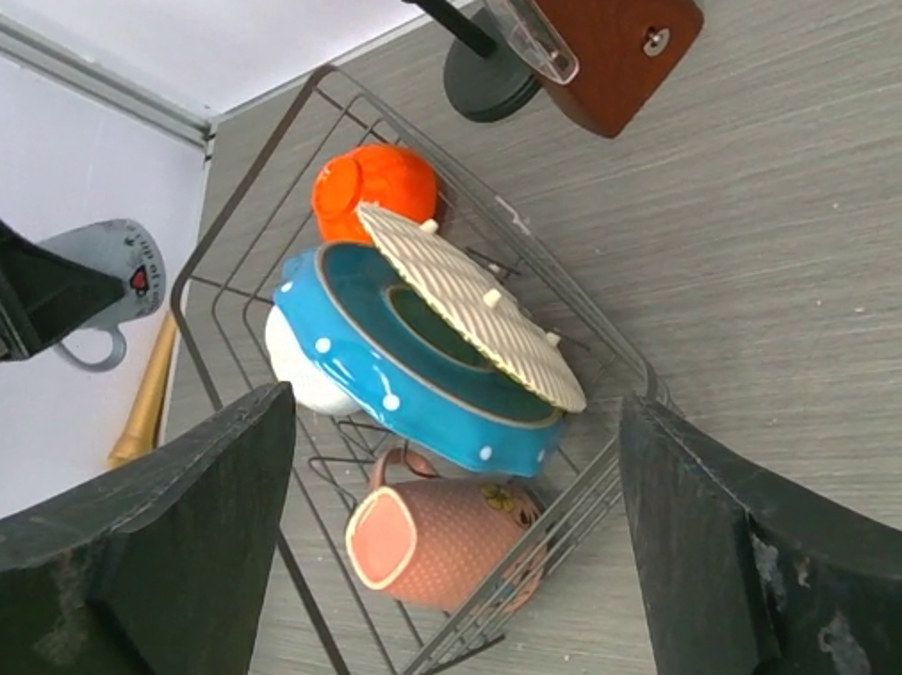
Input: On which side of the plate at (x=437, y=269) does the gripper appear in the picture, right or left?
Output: right
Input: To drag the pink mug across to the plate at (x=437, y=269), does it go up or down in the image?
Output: up
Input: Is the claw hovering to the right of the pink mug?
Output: Yes.
